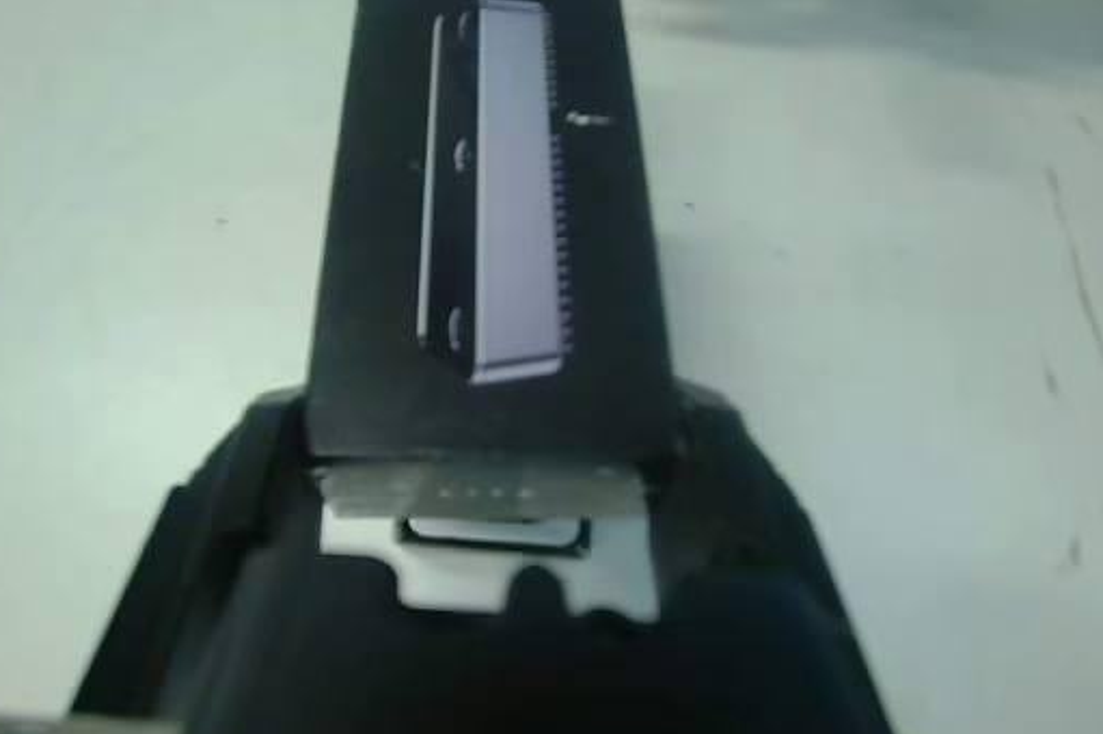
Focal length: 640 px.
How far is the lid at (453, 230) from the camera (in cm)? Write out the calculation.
Physical span ≈ 5.3 cm
Opposite edges: (329, 230), (652, 230)
Apparent span = 652 − 329 = 323 px
Distance from the camera = focal length × physical span ÷ apparent span = 640 × 5.3 ÷ 323 = 10.5 cm
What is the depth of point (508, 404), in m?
0.094
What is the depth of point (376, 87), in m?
0.117
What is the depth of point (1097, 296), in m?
0.195
